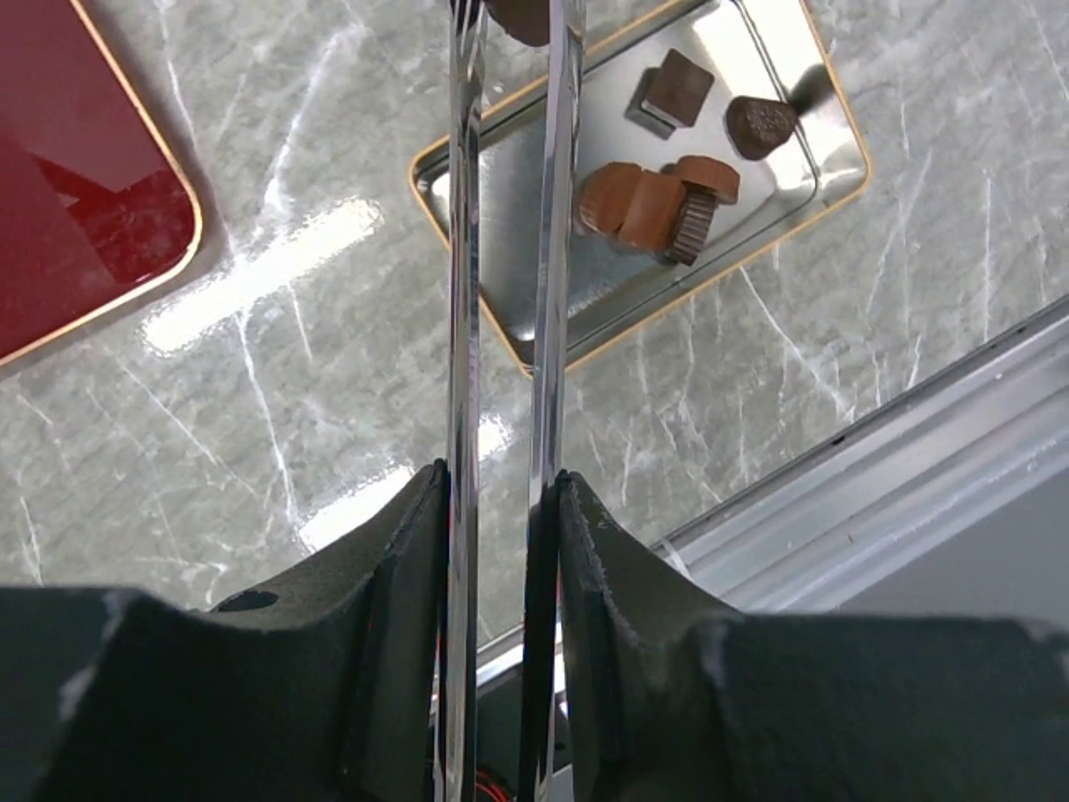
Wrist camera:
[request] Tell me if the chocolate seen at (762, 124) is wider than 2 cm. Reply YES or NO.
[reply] YES
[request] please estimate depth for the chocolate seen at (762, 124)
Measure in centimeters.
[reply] 32.5 cm
